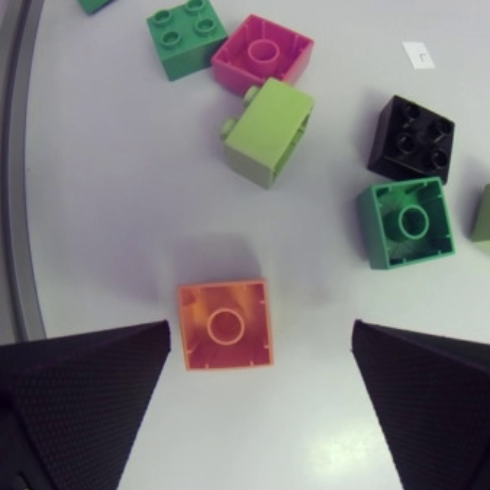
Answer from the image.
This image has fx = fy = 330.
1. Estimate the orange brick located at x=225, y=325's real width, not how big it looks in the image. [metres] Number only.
0.032
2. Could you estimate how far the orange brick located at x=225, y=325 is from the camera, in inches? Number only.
4.6
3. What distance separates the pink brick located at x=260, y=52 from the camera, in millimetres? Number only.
124
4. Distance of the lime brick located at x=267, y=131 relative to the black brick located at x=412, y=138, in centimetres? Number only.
5.9
